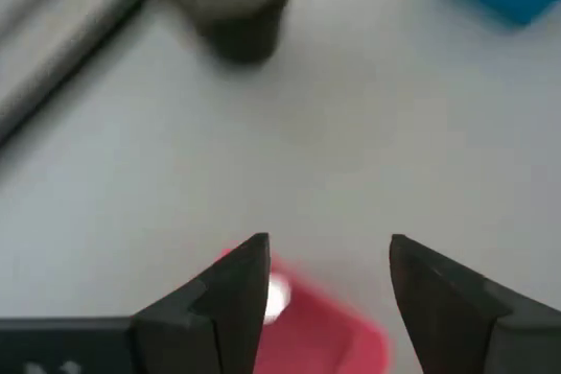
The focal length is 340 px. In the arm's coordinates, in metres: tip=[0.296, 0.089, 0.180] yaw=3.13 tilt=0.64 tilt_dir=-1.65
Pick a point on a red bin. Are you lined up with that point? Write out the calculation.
Red bin: at (322, 327)
Where the gripper would land, going straight down: (304, 273)
Gap right in the image ≈ 0.014 m
Gap up in the image ≈ -0.041 m
Image right, in the arm's axes = (cos(yaw), sin(yaw)) = (cos(3.13), sin(3.13)) = (-1.000, 0.012)
Image up, in the arm's axes = (-sin(yaw), cos(yaw)) = (-0.012, -1.000)
Move = gap right * image right + gap up * image up = 0.014 * (-1.000, 0.012) + (-0.041) * (-0.012, -1.000) = (-0.014, 0.041) m
Target = tip + move = (0.296, 0.089) + (-0.014, 0.041) = (0.282, 0.130) m
Length of the move = sqrt((-0.014)^2 + 0.041^2) = 0.043 m
Lined up (within 0.02 m)? 0.043 >= 0.02, so no
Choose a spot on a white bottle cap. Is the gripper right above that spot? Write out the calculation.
White bottle cap: at (277, 297)
Where the gripper would land, going straight down: (304, 273)
Gap right in the image ≈ -0.020 m
Gap up in the image ≈ -0.017 m
Image right, in the arm's axes = (cos(yaw), sin(yaw)) = (cos(3.13), sin(3.13)) = (-1.000, 0.012)
Image up, in the arm's axes = (-sin(yaw), cos(yaw)) = (-0.012, -1.000)
Move = gap right * image right + gap up * image up = -0.020 * (-1.000, 0.012) + (-0.017) * (-0.012, -1.000) = (0.020, 0.017) m
Target = tip + move = (0.296, 0.089) + (0.020, 0.017) = (0.316, 0.106) m
Length of the move = sqrt(0.020^2 + 0.017^2) = 0.026 m
Lined up (within 0.02 m)? 0.026 >= 0.02, so no
